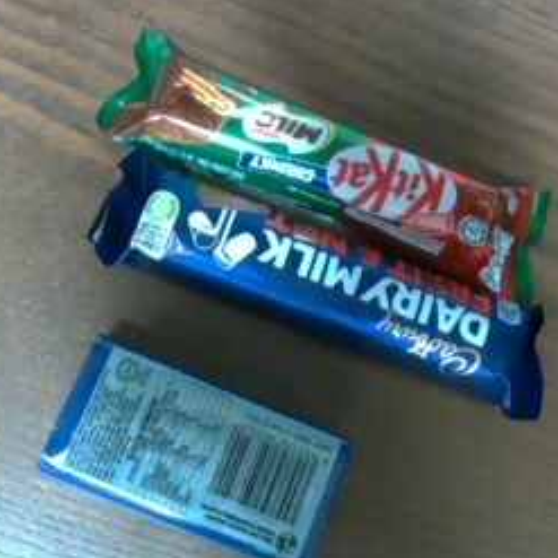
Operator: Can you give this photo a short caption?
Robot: Packaged snacks on a wooden table
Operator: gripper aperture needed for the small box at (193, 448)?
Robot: 3.7 cm
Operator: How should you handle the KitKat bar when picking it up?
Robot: Grip it gently across its middle so the chocolate inside doesn't snap.
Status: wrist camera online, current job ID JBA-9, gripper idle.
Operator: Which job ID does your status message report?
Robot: JBA-9
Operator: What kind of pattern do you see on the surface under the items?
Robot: It has a streaky brown wood grain.
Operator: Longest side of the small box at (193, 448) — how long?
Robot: 7.5 cm
